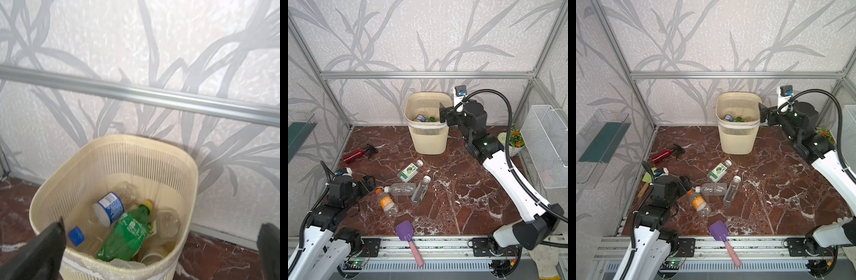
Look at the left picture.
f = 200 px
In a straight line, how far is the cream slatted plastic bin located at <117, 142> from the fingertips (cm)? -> Approx. 37.7 cm.
